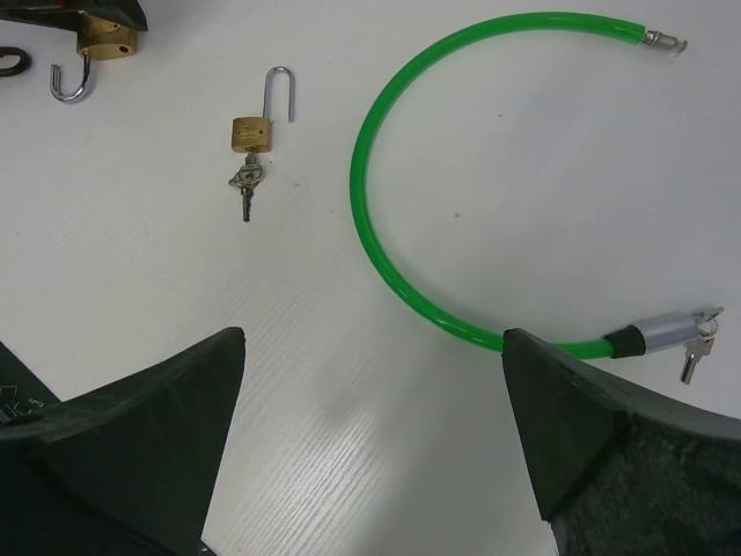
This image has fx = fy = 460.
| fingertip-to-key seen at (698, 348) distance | 11 inches |
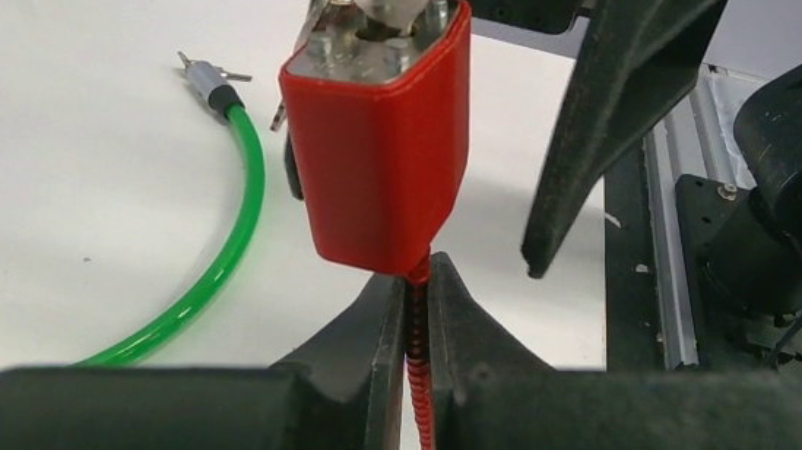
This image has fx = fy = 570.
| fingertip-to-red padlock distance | 3 inches |
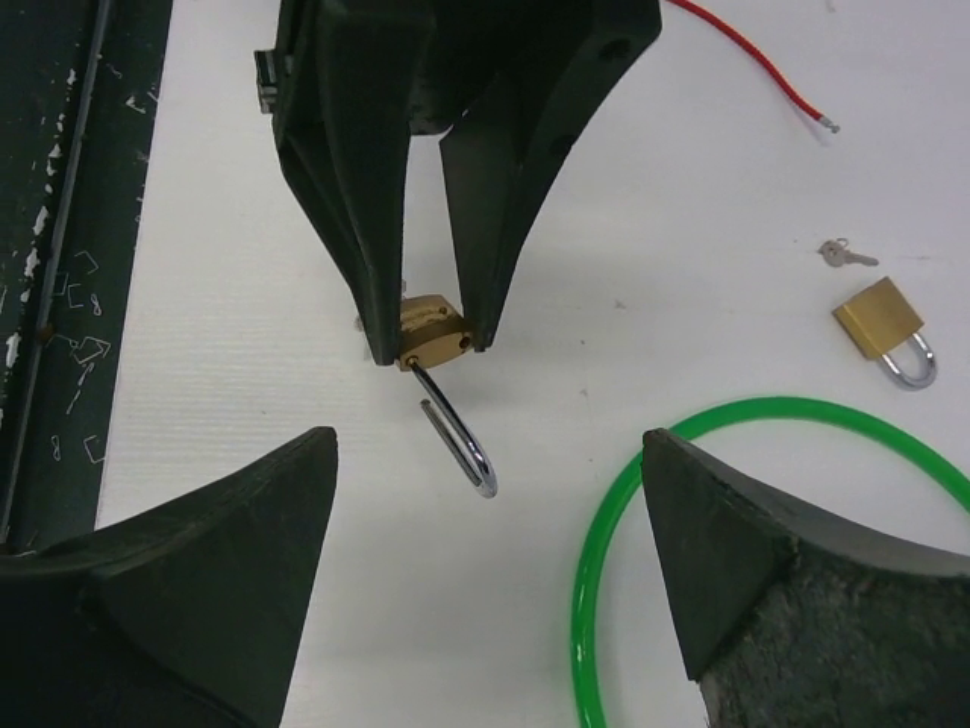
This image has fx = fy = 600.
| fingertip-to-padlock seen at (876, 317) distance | 13 inches |
